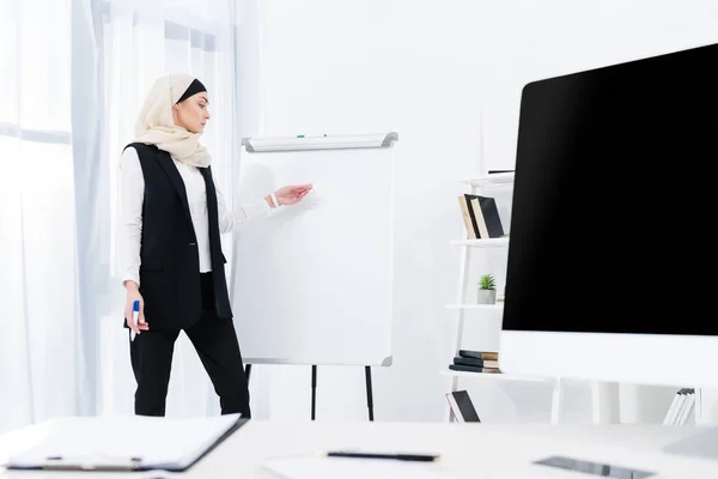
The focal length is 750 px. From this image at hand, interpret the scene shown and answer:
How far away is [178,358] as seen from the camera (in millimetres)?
3193

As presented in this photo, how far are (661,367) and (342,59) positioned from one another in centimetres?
323

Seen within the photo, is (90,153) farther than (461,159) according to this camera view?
No

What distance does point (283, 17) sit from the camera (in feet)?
12.6

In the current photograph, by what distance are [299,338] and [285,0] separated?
1925mm

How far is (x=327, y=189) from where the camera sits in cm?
283

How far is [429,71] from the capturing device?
354cm

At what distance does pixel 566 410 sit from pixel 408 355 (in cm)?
76

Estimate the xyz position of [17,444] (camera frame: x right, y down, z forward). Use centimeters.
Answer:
(-35, 21, 77)

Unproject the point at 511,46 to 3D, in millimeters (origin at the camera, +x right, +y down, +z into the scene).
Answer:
(681, -863, 3346)

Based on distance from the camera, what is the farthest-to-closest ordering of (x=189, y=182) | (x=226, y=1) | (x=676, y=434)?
(x=226, y=1)
(x=189, y=182)
(x=676, y=434)

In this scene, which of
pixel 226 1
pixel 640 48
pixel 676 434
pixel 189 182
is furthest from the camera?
pixel 226 1

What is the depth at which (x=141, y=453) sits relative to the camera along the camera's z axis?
2.32 feet

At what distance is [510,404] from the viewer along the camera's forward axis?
3244mm

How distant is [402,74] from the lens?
359 centimetres

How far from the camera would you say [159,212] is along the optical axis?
2408mm

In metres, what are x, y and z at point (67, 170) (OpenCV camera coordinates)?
(-1.04, -0.24, 2.66)

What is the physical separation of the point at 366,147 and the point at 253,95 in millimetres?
1125

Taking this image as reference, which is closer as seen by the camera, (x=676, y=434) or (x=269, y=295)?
(x=676, y=434)

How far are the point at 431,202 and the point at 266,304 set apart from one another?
40.6 inches

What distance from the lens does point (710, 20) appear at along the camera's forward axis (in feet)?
9.57

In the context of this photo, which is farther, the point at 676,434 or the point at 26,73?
the point at 26,73

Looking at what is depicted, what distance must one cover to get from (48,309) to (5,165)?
0.51m
